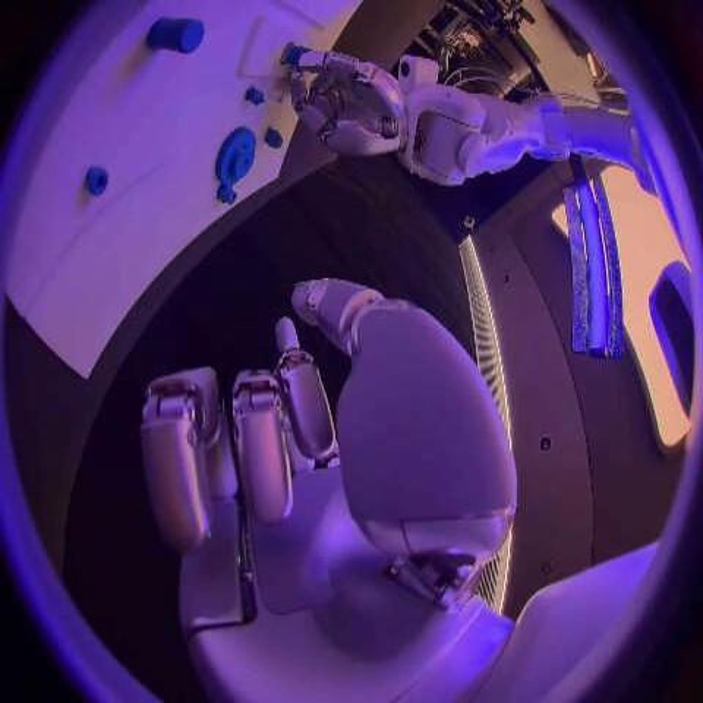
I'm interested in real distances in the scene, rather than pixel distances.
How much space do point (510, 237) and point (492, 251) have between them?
25.1cm

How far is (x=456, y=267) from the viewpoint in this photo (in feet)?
6.65

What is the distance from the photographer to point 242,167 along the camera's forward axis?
179 mm

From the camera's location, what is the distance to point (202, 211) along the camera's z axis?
186 millimetres

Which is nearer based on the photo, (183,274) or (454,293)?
(183,274)

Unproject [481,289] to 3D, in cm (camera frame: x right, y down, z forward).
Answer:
(144.1, -54.0, 179.3)

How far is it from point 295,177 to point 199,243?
31.0 cm

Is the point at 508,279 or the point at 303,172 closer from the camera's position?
the point at 303,172

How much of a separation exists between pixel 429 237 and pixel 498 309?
0.89m

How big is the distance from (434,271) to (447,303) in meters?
0.26

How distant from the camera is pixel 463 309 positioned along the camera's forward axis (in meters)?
1.73

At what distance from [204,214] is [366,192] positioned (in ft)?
4.95

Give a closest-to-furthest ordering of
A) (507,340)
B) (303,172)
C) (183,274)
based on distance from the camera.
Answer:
1. (183,274)
2. (303,172)
3. (507,340)

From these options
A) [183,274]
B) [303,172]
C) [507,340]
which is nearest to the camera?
[183,274]

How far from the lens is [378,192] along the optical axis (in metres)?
1.50

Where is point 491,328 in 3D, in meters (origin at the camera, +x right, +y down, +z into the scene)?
(1.316, -0.170, 1.512)

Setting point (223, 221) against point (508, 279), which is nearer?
point (223, 221)

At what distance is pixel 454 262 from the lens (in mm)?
2048

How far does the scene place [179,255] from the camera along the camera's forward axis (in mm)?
196

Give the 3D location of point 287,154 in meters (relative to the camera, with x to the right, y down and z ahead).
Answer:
(-0.116, -0.314, 0.308)

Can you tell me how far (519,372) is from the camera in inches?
45.07

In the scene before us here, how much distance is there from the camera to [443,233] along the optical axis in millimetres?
2182

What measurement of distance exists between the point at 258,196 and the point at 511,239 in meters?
2.50
